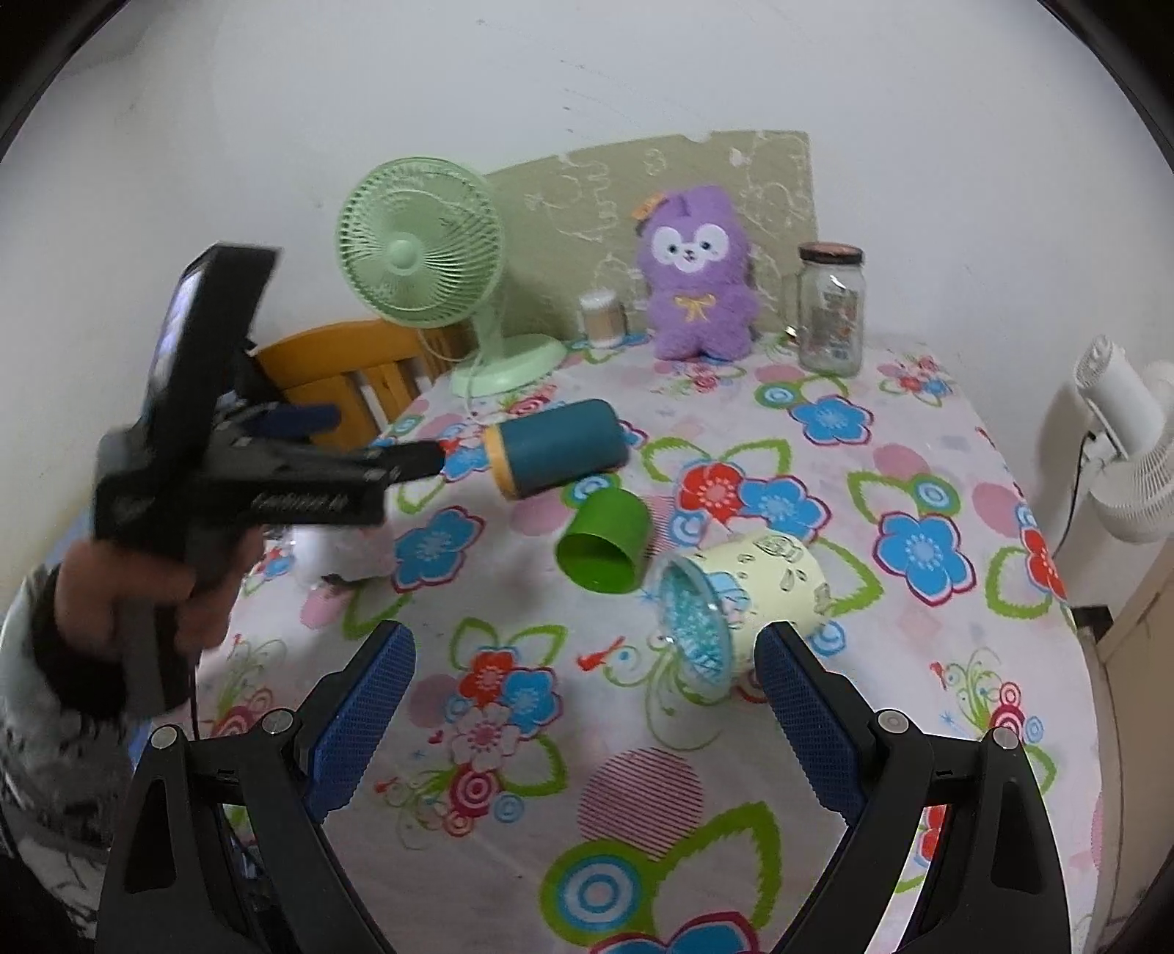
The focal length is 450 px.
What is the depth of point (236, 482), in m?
0.123
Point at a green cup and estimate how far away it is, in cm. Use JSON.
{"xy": [596, 555], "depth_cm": 29.9}
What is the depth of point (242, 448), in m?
0.157
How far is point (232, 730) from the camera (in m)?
0.235
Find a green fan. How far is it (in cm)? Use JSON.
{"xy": [417, 236], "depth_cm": 40.1}
